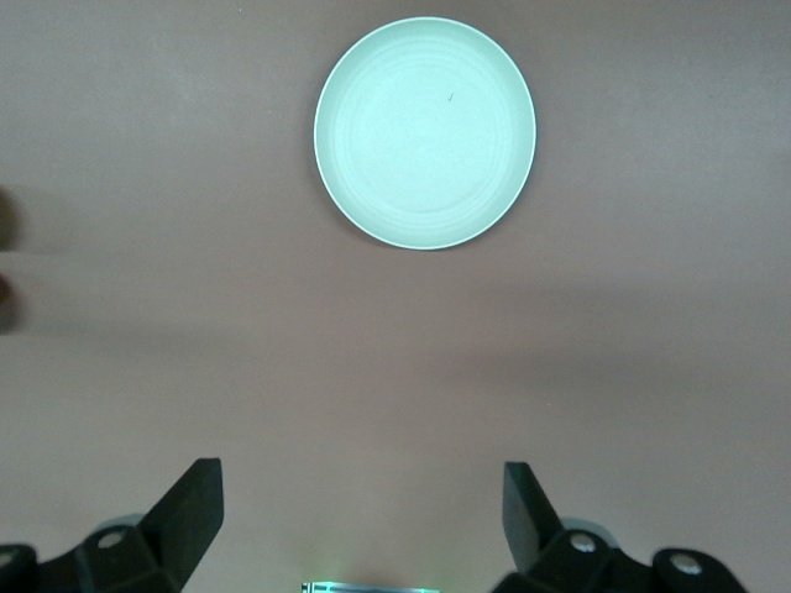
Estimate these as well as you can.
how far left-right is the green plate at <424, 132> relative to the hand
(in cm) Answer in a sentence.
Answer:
Lining my fingers up with the green plate at <424, 132> takes a sideways move of 4.1 cm right.
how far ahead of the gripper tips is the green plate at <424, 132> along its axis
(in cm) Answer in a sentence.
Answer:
The remaining forward travel before the fingers are even with the green plate at <424, 132> is 36.2 cm.
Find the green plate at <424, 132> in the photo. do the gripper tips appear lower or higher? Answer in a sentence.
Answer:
In the photo, the gripper tips appear lower than the green plate at <424, 132>.
